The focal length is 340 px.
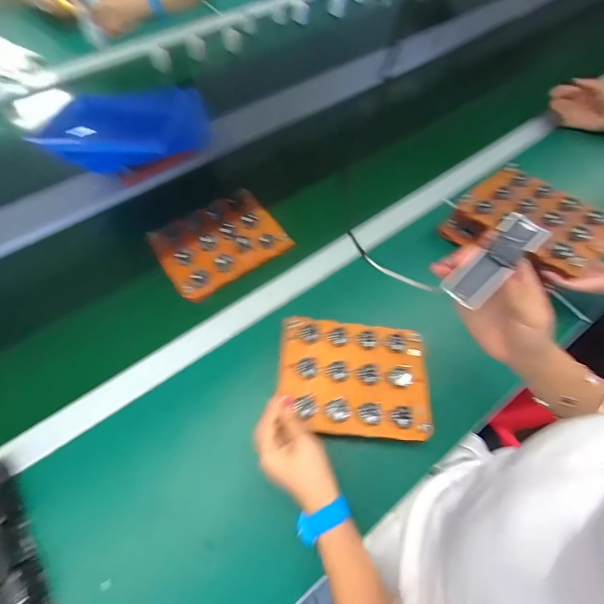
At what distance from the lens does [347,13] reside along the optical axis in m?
0.937

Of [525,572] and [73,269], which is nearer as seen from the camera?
[525,572]

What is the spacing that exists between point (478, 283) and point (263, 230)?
370 millimetres

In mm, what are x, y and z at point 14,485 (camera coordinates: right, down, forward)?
(-326, 209, 386)

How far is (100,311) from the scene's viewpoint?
2.417 feet

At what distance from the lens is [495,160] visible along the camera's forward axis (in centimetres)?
77.2

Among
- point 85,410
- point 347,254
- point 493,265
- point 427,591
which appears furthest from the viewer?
point 347,254

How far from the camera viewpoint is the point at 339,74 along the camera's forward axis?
112.7cm

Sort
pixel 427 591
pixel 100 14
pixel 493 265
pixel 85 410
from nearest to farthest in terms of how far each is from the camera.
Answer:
pixel 493 265
pixel 427 591
pixel 85 410
pixel 100 14

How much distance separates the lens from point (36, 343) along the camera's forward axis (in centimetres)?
67.2

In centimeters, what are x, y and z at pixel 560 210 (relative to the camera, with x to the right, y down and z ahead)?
(38.4, -13.7, 50.2)

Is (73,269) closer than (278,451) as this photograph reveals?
No

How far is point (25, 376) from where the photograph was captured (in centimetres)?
65.8

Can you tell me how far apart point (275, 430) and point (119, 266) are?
54.7 cm

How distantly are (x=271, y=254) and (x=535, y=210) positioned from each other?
40.6 cm

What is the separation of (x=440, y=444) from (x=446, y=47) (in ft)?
4.092

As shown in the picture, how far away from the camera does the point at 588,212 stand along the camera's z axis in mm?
498

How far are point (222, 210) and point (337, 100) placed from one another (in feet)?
3.041

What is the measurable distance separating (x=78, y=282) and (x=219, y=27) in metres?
0.649

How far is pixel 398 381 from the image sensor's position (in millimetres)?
439

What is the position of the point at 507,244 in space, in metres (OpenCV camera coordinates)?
(0.160, -0.045, 0.264)

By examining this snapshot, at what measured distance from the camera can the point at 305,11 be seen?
886 millimetres

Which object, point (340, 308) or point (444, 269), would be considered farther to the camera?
point (340, 308)
